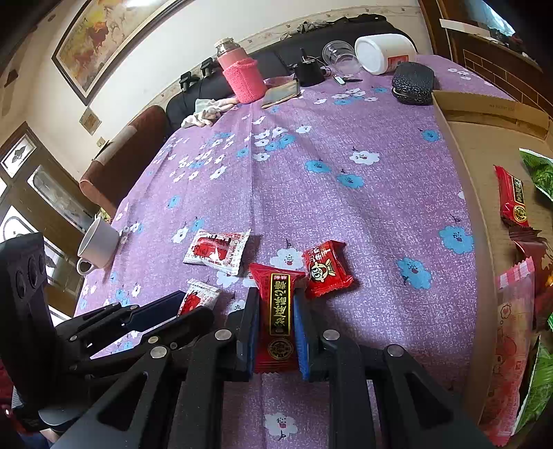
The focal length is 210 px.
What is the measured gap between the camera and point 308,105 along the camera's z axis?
0.294 metres

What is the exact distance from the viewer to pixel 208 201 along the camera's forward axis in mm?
248

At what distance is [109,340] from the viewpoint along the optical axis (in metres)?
0.116

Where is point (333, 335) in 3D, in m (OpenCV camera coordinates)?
(0.025, 0.040, 0.078)

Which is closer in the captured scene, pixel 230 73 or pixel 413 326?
pixel 413 326

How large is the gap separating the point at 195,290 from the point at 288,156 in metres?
0.166

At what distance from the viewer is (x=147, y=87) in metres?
1.270

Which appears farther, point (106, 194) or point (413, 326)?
point (106, 194)

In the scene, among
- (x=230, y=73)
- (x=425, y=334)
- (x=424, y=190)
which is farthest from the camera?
(x=230, y=73)

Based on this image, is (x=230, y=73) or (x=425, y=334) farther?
(x=230, y=73)

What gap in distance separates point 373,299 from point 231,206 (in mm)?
164

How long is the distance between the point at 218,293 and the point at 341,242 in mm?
95

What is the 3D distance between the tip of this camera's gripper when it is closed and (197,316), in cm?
5.5

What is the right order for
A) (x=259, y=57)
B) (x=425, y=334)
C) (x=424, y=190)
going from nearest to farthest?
(x=425, y=334) < (x=424, y=190) < (x=259, y=57)

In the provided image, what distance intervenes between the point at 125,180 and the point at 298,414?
1552 mm

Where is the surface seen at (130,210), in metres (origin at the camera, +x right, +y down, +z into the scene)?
(-0.299, -0.058, 0.369)

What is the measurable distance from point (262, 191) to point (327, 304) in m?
0.130

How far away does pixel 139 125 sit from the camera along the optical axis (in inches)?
48.40

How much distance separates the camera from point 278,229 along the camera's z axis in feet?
0.572

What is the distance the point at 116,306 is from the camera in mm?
140

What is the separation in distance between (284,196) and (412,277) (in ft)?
0.425

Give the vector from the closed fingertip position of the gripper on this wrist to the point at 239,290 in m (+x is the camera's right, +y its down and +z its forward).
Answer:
(-0.027, 0.004, 0.028)

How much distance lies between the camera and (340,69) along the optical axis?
32.8 cm

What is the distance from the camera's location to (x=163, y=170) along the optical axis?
41.3 cm

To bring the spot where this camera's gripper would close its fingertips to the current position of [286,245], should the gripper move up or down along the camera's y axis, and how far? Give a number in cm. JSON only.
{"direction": "up", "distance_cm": 3.1}

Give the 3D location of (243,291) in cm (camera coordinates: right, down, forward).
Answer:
(-2.2, 4.0, 15.6)

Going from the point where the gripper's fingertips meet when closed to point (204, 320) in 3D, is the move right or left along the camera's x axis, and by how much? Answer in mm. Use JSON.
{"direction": "left", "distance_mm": 49}
